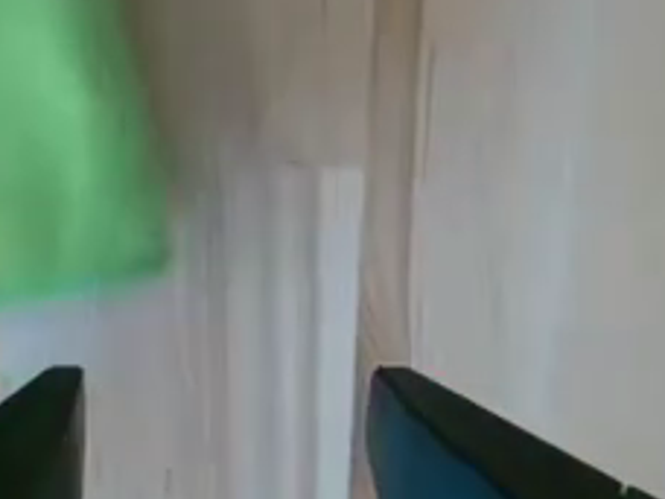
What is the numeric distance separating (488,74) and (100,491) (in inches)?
5.39

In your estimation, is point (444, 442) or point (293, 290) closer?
point (444, 442)

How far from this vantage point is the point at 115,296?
214 millimetres

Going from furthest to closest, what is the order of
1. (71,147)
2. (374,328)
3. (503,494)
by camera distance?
(374,328), (71,147), (503,494)

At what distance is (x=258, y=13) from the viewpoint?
0.634 feet

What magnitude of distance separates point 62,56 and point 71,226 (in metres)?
0.04

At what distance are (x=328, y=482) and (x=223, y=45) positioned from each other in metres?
0.11

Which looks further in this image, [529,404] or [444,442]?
[529,404]

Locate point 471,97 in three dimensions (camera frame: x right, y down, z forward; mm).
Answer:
(27, -31, 204)

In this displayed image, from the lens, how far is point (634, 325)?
228mm

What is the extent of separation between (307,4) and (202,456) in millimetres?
112

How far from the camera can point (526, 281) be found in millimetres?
221

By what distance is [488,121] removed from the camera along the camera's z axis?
0.676ft

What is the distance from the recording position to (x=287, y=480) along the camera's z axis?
237 millimetres

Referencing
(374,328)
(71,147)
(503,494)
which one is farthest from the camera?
(374,328)

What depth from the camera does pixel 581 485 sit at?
0.265 ft

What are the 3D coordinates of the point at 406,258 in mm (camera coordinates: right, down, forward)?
(15, 2, 217)

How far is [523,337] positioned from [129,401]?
0.09m

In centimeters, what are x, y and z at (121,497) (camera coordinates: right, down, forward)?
(-5.4, 6.3, 23.6)

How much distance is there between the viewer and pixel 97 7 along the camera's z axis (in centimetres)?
18.9

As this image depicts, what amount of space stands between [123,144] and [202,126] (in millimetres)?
18

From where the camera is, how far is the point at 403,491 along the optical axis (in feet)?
0.32

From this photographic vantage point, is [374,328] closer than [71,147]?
No
